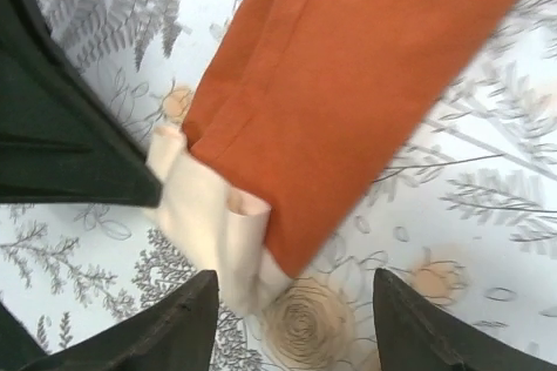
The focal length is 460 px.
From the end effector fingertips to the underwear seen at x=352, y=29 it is 0.093 m.
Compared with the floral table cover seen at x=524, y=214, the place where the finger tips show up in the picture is lower.
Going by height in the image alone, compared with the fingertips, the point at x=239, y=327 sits lower.
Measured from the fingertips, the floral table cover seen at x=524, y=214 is 0.080 m away.
